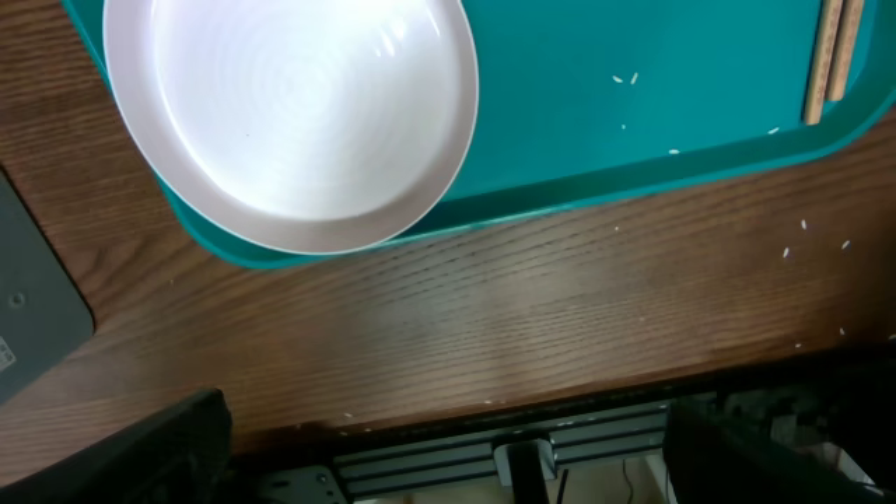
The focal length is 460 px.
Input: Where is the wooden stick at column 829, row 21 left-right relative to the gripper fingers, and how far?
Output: It comes to 19.6 centimetres to the right.
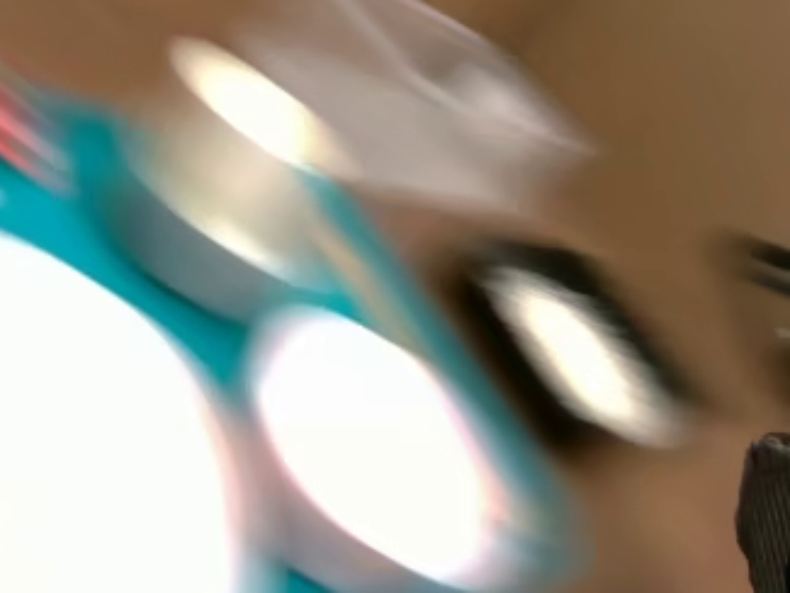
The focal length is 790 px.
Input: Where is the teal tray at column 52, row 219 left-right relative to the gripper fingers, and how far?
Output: It comes to 14.5 centimetres to the left.
